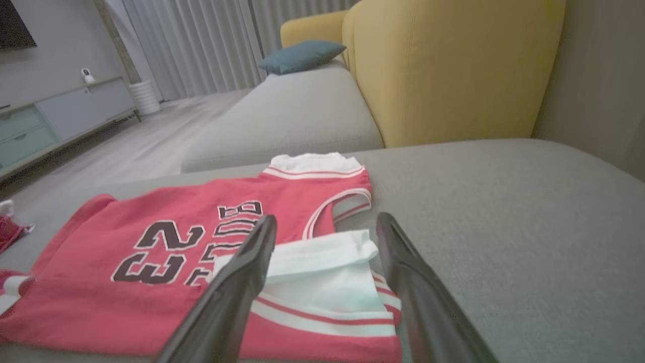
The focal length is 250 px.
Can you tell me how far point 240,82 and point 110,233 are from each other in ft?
12.536

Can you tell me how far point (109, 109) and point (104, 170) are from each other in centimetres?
116.7

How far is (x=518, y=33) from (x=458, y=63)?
109 millimetres

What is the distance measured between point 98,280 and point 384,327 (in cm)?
28.2

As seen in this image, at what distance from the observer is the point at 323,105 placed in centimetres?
79.8

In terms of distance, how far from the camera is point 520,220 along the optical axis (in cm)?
25.3

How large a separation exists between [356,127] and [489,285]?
53.1 cm

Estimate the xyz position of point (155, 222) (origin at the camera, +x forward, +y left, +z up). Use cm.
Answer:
(31.6, 21.6, -2.6)

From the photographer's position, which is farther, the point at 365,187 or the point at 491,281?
the point at 365,187

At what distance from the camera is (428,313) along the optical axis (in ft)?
0.219

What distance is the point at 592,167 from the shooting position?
0.325 meters

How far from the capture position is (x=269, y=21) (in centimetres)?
317.0

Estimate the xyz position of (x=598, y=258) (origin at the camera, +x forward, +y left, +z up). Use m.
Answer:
(0.205, -0.242, -0.050)

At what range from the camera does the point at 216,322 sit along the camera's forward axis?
6.2 cm

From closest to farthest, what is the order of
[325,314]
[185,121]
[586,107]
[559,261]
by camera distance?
[325,314], [559,261], [586,107], [185,121]

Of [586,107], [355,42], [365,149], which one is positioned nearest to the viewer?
[586,107]

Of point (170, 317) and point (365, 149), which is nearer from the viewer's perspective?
point (170, 317)

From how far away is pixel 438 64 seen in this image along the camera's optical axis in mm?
463

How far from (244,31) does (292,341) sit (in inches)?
156.47

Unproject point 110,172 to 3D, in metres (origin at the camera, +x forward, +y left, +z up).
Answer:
(1.621, 1.423, 0.198)

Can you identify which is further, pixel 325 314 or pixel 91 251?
pixel 91 251

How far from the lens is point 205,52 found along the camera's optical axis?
3.371 metres

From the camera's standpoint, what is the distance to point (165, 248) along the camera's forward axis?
0.283 metres
